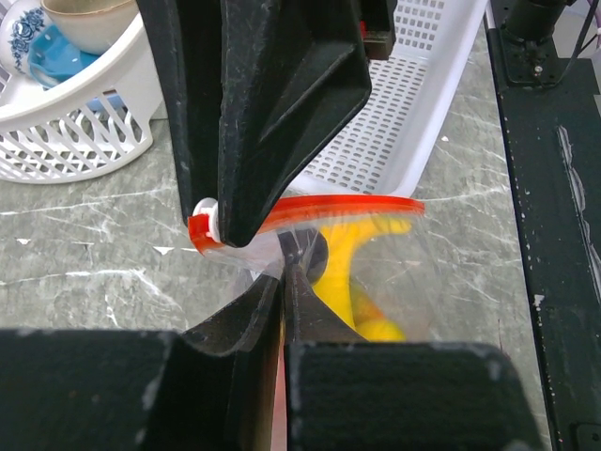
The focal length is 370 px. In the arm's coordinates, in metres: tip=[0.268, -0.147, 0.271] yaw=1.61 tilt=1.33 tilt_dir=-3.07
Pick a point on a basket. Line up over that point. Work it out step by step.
Basket: at (378, 155)
Going straight down, the gripper lands at: (326, 351)
Offset right in the image ~ 0.072 m
Offset up in the image ~ 0.238 m
Image right, in the arm's axes = (cos(yaw), sin(yaw)) = (cos(1.61), sin(1.61)) = (-0.039, 0.999)
Image up, in the arm's axes = (-sin(yaw), cos(yaw)) = (-0.999, -0.039)
Move = offset right * image right + offset up * image up = 0.072 * (-0.039, 0.999) + 0.238 * (-0.999, -0.039) = (-0.241, 0.063) m
New position = tip + move = (0.268, -0.147) + (-0.241, 0.063) = (0.027, -0.084) m
Distance to move = sqrt((-0.241)**2 + 0.063**2) = 0.249 m
Already lined up (within 0.02 m)? 0.249 >= 0.02, so no
